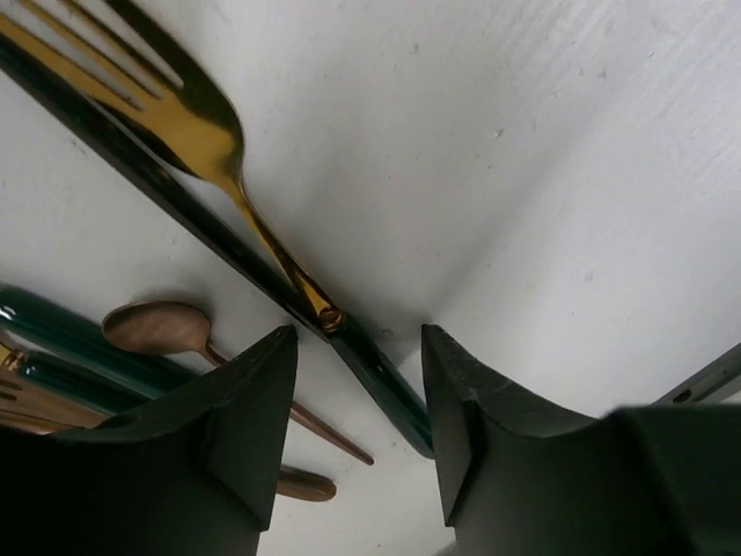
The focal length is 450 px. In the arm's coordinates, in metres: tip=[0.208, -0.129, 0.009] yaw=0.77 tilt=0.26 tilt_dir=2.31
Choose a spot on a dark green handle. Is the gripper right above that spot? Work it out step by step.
Dark green handle: at (389, 387)
Spot straight below the gripper: (356, 333)
Offset right in the image ≈ 0.011 m
Offset up in the image ≈ -0.019 m
Image right, in the arm's axes = (cos(yaw), sin(yaw)) = (cos(0.77), sin(0.77)) = (0.718, 0.696)
Image up, in the arm's axes = (-sin(yaw), cos(yaw)) = (-0.696, 0.718)
Move = offset right · image right + offset up · image up = 0.011 · (0.718, 0.696) + (-0.019) · (-0.696, 0.718) = (0.021, -0.006) m
New position = tip + move = (0.208, -0.129) + (0.021, -0.006) = (0.229, -0.135) m
Length of the move = √(0.021² + (-0.006)²) = 0.022 m
Lined up (within 0.02 m)? 0.022 ≥ 0.02, so no
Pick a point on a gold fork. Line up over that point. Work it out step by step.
Gold fork: at (186, 115)
Spot straight below the gripper: (356, 333)
Offset right in the image ≈ -0.036 m
Offset up in the image ≈ 0.073 m
Image right, in the arm's axes = (cos(yaw), sin(yaw)) = (cos(0.77), sin(0.77)) = (0.718, 0.696)
Image up, in the arm's axes = (-sin(yaw), cos(yaw)) = (-0.696, 0.718)
Move = offset right · image right + offset up · image up = -0.036 · (0.718, 0.696) + 0.073 · (-0.696, 0.718) = (-0.077, 0.027) m
New position = tip + move = (0.208, -0.129) + (-0.077, 0.027) = (0.131, -0.102) m
Length of the move = √((-0.077)² + 0.027²) = 0.082 m
Lined up to begin with (within 0.02 m)? 0.082 ≥ 0.02, so no
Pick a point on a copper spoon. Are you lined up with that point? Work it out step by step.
Copper spoon: at (155, 327)
Spot straight below the gripper: (356, 333)
Offset right in the image ≈ -0.059 m
Offset up in the image ≈ 0.013 m
Image right, in the arm's axes = (cos(yaw), sin(yaw)) = (cos(0.77), sin(0.77)) = (0.718, 0.696)
Image up, in the arm's axes = (-sin(yaw), cos(yaw)) = (-0.696, 0.718)
Move = offset right · image right + offset up · image up = -0.059 · (0.718, 0.696) + 0.013 · (-0.696, 0.718) = (-0.051, -0.032) m
New position = tip + move = (0.208, -0.129) + (-0.051, -0.032) = (0.157, -0.161) m
Length of the move = √((-0.051)² + (-0.032)²) = 0.060 m
Lined up (within 0.02 m)? 0.060 ≥ 0.02, so no
